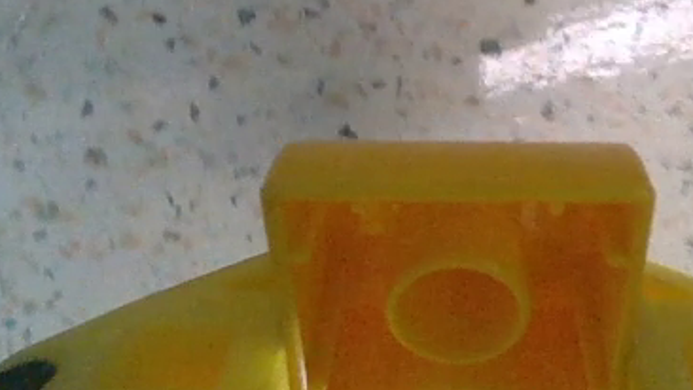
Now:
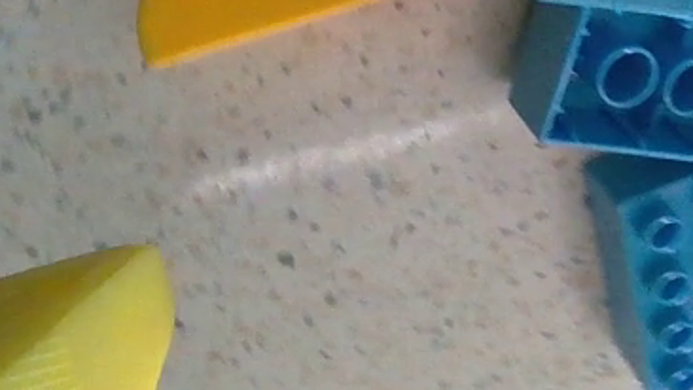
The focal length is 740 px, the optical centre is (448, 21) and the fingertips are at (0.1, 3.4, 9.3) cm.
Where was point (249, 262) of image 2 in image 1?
[440, 49]
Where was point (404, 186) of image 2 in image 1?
out of view
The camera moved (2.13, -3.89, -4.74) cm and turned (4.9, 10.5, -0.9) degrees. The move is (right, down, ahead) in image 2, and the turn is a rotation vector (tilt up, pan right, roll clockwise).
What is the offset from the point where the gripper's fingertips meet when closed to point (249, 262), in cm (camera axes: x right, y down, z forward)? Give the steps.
Match in image 1: (440, 49)
Lens distortion: small
With the camera's turn undone = (440, 49) rotated by (-4.9, -10.5, 0.9) degrees = (301, 113)
Disparity in y = 113 − 262 = -149 px
Pixels from centre = 113 − 21 = 92 px
Depth = (focal length × move down − pixels from centre × move ahead) ÷ disparity = (740 × (-3.89) − 92 × (-4.74)) ÷ (-149) = (-2878.6 − (-436.08)) ÷ (-149) = -2442.52 ÷ (-149) = 16.4 cm
Right of the camera = (x − centre x) × depth ÷ focal length = (249 − 448) × 16.4 ÷ 740 = -4.4 cm
Down from the camera = (y − centre y) × depth ÷ focal length = (262 − 21) × 16.4 ÷ 740 = 5.3 cm
Offset = (right, down, depth) − fingertips = (-4.4, 5.3, 16.4) − (0.1, 3.4, 9.3) = (-4.5, 1.9, 7.1) cm
Between the fingers? no
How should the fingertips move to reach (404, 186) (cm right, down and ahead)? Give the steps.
Match in image 1: out of view, so can't triangulate
Estimated depth ≈ 16.7 cm
Right of the camera = (x − centre x) × depth ÷ focal length = (404 − 448) × 16.7 ÷ 740 = -1.0 cm
Down from the camera = (y − centre y) × depth ÷ focal length = (186 − 21) × 16.7 ÷ 740 = 3.7 cm
Offset = (right, down, depth) − fingertips = (-1.0, 3.7, 16.7) − (0.1, 3.4, 9.3) = (-1.1, 0.3, 7.4) cm
Between the fingers? no
